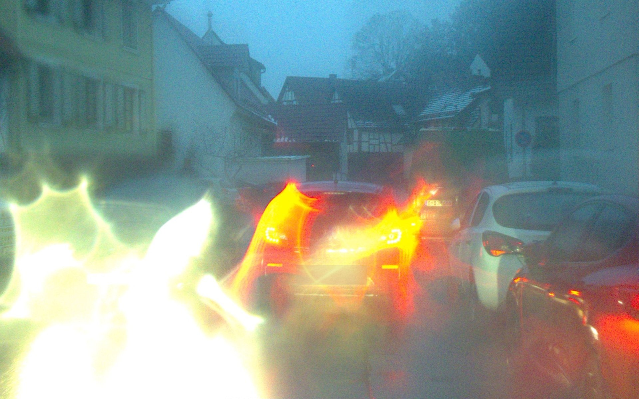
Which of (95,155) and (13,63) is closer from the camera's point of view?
(13,63)

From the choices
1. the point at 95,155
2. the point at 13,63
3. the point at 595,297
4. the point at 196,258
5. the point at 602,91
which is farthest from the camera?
the point at 95,155

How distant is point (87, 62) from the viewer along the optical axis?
32985 millimetres

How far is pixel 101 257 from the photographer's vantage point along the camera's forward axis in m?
13.1

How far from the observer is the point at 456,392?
8161mm

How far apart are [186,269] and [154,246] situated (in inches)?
18.2

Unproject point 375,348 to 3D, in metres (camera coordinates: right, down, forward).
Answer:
(0.59, 1.54, 11.49)

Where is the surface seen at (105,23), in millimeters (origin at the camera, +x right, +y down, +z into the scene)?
(-6462, -5205, 34684)

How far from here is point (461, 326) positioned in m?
11.4

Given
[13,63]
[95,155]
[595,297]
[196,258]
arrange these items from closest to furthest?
[595,297] < [196,258] < [13,63] < [95,155]

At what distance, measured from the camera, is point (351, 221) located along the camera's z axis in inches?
458

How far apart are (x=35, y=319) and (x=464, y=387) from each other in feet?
19.2

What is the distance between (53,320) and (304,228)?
10.9 feet

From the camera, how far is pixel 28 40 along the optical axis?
2930 centimetres

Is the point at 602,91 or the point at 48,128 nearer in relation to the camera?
the point at 602,91

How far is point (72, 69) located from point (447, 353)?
24.0 meters

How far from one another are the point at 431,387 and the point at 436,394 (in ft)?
1.12

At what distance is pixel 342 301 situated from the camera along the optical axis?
1157 cm

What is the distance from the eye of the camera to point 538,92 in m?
38.2

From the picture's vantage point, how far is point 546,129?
125 feet

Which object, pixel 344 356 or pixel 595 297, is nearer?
pixel 595 297

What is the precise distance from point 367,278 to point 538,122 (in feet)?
91.3

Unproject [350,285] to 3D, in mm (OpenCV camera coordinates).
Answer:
(337, 904, 11530)
